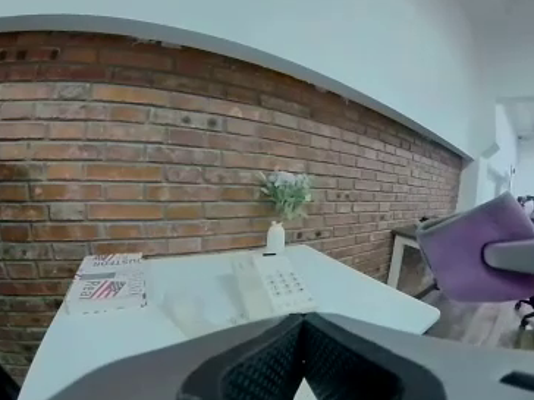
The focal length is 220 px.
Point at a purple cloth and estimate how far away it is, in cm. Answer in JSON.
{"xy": [451, 243], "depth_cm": 21.4}
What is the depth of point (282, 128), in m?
0.840
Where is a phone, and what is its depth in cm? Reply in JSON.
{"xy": [272, 287], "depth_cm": 48.1}
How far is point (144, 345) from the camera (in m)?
0.292
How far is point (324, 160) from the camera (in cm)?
98.4
